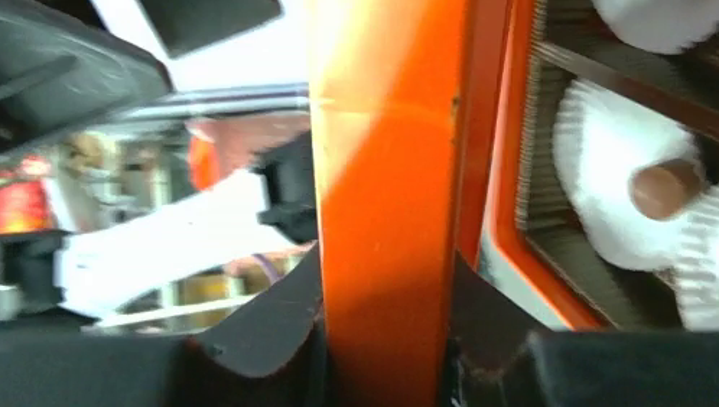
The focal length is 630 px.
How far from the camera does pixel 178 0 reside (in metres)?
0.301

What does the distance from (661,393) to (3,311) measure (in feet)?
1.954

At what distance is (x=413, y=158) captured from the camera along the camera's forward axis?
2.35 inches

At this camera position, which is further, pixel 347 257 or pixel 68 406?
pixel 347 257

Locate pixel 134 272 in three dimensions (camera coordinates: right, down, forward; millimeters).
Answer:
(-183, 55, 528)

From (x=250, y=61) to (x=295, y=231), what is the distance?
370 mm

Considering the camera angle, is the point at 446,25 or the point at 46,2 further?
the point at 46,2

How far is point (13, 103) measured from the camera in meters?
0.238

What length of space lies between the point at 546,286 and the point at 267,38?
593mm

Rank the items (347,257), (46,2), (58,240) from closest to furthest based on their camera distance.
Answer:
(347,257) < (46,2) < (58,240)

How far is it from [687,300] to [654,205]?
0.040 metres

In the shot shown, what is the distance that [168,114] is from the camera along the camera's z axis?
81.6 cm

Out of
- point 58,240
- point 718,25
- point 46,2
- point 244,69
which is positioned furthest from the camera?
point 244,69

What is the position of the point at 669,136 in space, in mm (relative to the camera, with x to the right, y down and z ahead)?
(128, -28, 249)

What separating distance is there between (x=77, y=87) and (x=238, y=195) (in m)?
0.283

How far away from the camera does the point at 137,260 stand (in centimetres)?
52.5

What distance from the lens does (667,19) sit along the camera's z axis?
23.4 centimetres

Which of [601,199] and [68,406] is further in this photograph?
[601,199]

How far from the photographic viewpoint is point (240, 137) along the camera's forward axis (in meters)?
0.821

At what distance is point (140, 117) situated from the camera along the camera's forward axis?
81.2 cm

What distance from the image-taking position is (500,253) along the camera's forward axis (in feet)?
1.075

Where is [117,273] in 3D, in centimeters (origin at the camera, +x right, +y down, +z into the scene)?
(-19.8, 5.7, 53.0)

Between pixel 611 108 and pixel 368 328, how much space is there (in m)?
0.247
